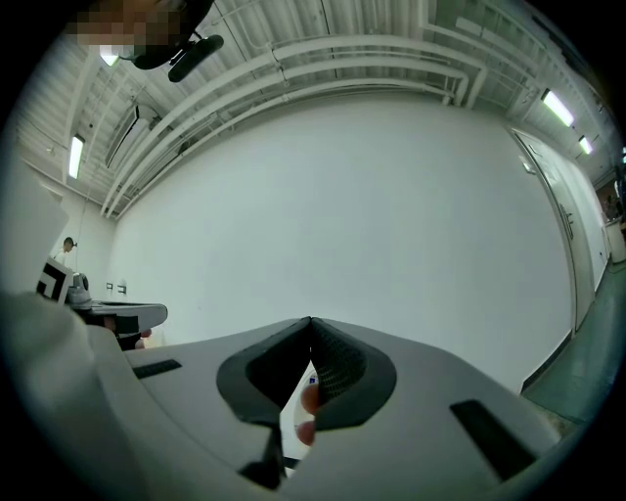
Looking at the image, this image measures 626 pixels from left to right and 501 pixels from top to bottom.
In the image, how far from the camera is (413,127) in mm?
677

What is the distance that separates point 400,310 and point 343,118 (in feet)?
3.839

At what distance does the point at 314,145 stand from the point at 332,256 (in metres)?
0.692

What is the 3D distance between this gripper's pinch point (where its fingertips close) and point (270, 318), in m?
0.552

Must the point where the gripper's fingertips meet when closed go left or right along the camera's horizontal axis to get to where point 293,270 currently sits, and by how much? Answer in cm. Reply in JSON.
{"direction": "left", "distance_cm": 7.2}

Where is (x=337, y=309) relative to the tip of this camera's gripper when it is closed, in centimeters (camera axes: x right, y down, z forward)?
(10.0, 17.8, 41.4)

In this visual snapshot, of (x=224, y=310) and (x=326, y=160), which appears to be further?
(x=326, y=160)

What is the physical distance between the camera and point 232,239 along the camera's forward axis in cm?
73.6

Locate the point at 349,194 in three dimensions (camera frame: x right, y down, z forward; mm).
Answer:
(169, -244, 644)

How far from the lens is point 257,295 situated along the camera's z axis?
0.615 metres

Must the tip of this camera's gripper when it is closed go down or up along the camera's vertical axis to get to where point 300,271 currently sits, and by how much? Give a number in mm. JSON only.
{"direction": "down", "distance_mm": 46}

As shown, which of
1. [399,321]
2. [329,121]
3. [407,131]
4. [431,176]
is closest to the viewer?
[399,321]

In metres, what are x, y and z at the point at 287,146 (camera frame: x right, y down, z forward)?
(-0.167, -0.658, 0.845)

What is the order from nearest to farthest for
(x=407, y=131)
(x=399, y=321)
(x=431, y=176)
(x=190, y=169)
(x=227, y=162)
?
1. (x=399, y=321)
2. (x=431, y=176)
3. (x=407, y=131)
4. (x=227, y=162)
5. (x=190, y=169)

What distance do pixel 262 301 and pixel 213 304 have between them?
0.314 m

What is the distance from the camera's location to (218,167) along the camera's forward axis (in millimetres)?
980

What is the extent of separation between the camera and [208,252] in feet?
2.482

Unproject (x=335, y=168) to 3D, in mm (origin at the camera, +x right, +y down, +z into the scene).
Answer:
(114, -406, 705)

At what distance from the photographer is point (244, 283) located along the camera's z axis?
0.648 meters

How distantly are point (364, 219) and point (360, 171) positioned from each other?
0.883ft

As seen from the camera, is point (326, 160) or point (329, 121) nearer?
point (326, 160)

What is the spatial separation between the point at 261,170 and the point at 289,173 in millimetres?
206

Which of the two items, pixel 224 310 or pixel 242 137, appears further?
pixel 242 137

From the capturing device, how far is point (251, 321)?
0.587 m

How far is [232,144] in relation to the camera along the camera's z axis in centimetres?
103.8

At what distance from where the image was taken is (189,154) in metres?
1.276

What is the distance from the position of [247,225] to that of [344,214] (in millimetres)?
491
